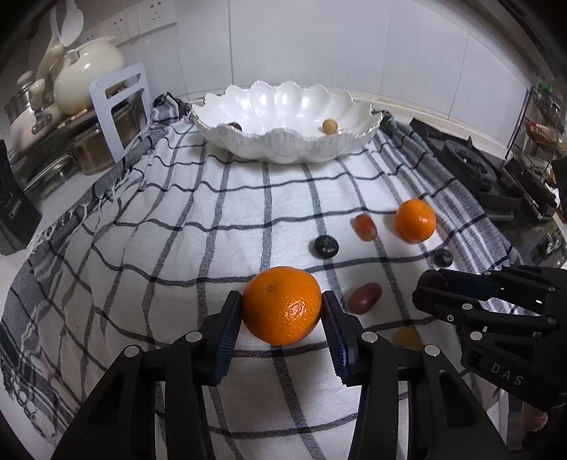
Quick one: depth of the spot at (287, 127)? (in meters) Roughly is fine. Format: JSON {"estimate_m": 0.34}
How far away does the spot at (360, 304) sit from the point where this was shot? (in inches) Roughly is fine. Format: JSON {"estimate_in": 6}
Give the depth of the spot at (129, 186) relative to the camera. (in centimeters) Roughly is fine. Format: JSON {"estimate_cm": 24}
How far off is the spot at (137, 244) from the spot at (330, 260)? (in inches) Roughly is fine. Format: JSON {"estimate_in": 7}
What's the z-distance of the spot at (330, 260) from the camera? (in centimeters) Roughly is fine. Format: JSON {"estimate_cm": 18}
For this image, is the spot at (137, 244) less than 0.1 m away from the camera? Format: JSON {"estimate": false}
